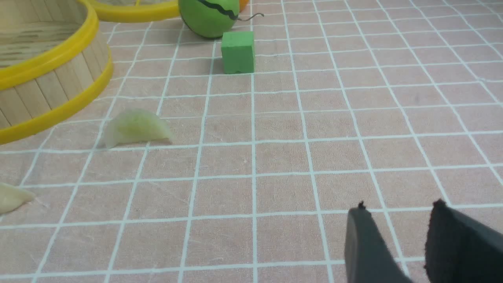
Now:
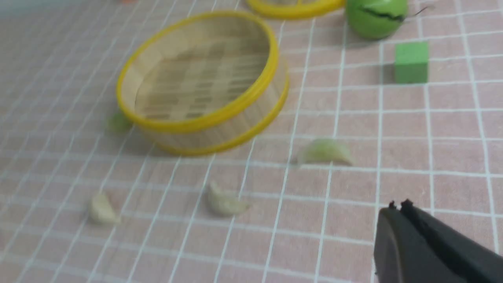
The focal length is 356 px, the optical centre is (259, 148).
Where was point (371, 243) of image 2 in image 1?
[185, 218]
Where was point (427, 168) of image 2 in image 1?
[250, 139]
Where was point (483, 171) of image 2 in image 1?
[302, 137]
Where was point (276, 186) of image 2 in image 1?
[72, 173]
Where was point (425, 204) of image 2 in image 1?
[246, 171]
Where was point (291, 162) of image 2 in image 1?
[98, 147]
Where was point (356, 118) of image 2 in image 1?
[181, 101]
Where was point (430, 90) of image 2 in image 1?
[256, 78]
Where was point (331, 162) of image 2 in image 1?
[148, 143]
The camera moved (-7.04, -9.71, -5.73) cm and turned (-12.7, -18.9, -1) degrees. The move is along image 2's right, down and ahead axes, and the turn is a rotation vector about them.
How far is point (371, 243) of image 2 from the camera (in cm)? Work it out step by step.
In image 1: (185, 218)
Lens distortion: small
Corrected for the turn = (185, 218) rotated by (12.7, 18.9, 1) degrees = (304, 137)
Disparity in y = 137 − 243 = -106 px
Pixels from centre = 137 − 148 = -11 px
Depth = (focal length × move down − pixels from centre × move ahead) / disparity = (356 × (-9.71) − (-11) × (-5.73)) / (-106) = (-3456.76 − 63.03) / (-106) = -3519.79 / (-106) = 33.2 cm
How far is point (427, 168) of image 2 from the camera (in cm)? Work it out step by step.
In image 1: (250, 139)
Lens distortion: small
Corrected for the turn = (250, 139) rotated by (12.7, 18.9, 1) degrees = (374, 56)
Disparity in y = 56 − 168 = -112 px
Pixels from centre = 56 − 148 = -92 px
Depth = (focal length × move down − pixels from centre × move ahead) / disparity = (356 × (-9.71) − (-92) × (-5.73)) / (-112) = (-3456.76 − 527.16) / (-112) = -3983.92 / (-112) = 35.6 cm
